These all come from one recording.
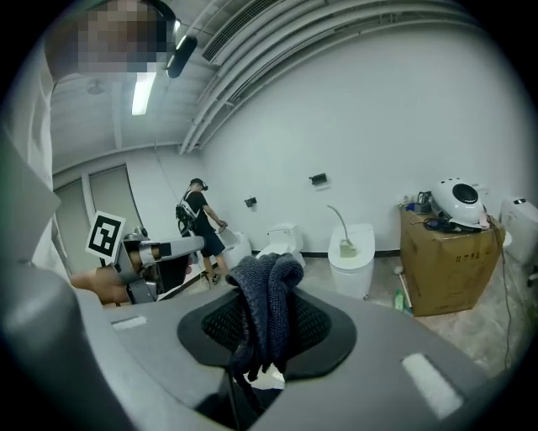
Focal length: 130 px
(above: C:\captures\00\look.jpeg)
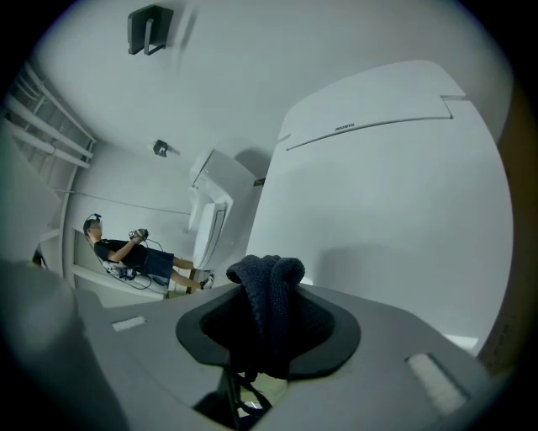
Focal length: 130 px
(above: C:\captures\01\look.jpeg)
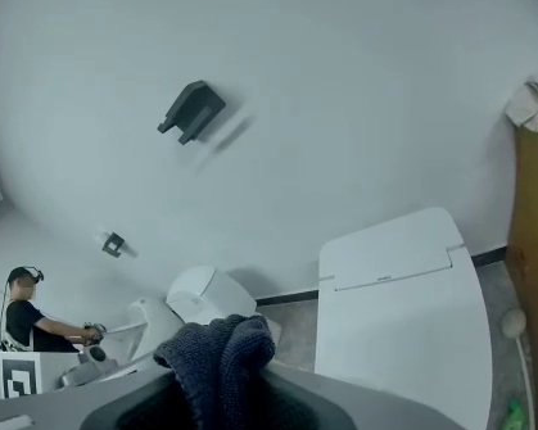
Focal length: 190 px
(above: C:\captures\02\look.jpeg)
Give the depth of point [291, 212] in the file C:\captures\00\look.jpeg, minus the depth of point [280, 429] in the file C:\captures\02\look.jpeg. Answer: 1.74 m
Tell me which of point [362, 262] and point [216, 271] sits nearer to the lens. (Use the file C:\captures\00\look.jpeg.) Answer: point [362, 262]
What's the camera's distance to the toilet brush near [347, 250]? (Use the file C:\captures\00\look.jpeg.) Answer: 0.85 m
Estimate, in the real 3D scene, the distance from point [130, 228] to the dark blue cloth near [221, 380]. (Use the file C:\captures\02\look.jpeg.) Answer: 1.27 m
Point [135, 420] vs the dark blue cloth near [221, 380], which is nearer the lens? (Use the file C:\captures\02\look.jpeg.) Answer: point [135, 420]
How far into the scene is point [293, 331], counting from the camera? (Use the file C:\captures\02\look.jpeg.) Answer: 1.03 m
